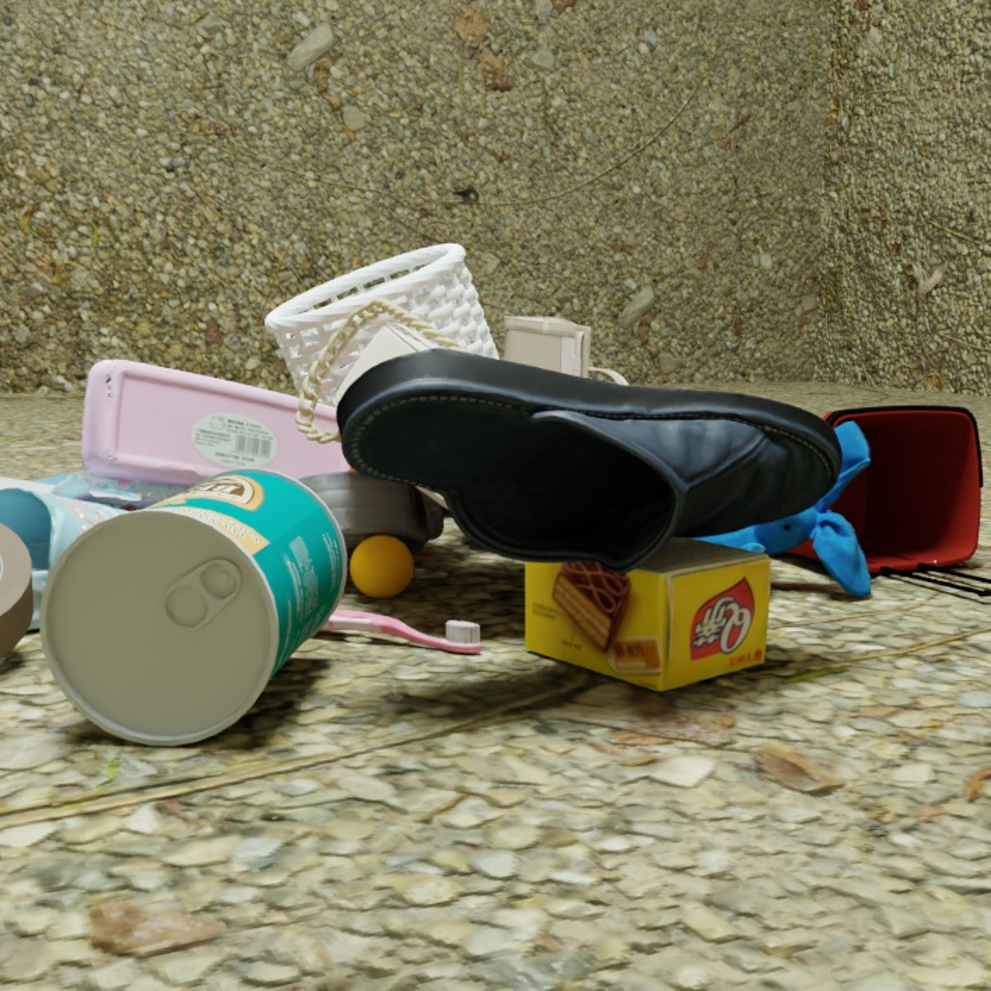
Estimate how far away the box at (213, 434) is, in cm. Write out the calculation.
Edges: (81, 418), (345, 461)
Physical size ≈ 18.4 cm
Size in pixels = sqrt((345 - 81)^2 + (461 - 418)^2) = 267 px
Focal length ≈ 1280 px
Distance = focal length * physical size / size in pixels = 1280 * 18.4 / 267 = 88.2 cm
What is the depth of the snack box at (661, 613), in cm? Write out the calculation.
Edges: (524, 614), (769, 614)
Physical size ≈ 12.9 cm
Size in pixels = 769 - 524 = 245 px
Distance = focal length * physical size / size in pixels = 1280 * 12.9 / 245 = 67.4 cm
